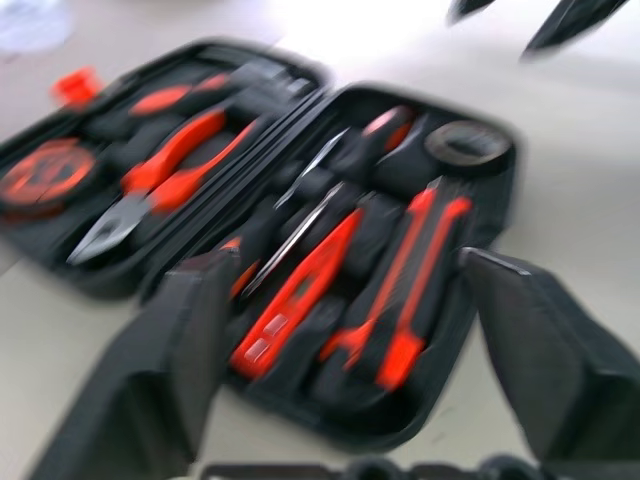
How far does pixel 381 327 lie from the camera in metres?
0.173

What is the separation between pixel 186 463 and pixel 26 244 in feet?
0.574

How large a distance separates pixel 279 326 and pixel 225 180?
9.7cm

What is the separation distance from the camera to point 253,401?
0.152 m

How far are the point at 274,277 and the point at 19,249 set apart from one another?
125 mm

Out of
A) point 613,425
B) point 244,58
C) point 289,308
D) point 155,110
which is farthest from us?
point 244,58

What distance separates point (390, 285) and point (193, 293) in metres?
0.127

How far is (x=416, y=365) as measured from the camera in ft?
0.557

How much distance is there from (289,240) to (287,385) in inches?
3.13

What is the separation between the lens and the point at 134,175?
0.229 meters

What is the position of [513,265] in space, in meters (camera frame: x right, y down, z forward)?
(0.040, 0.005, 0.082)

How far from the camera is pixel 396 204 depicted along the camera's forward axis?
0.230 meters

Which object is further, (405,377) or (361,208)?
(361,208)

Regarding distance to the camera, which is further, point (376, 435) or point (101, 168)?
point (101, 168)

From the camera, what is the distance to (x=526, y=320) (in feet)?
0.246

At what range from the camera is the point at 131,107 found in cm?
27.4

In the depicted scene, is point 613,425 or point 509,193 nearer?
point 613,425

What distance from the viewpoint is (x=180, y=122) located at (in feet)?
0.884

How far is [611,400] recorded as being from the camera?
61 mm

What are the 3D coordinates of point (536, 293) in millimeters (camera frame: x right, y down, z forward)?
(40, 10, 73)

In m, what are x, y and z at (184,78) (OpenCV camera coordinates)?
(-0.107, -0.128, 0.311)

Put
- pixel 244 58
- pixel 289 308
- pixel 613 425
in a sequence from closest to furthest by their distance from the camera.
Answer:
pixel 613 425, pixel 289 308, pixel 244 58
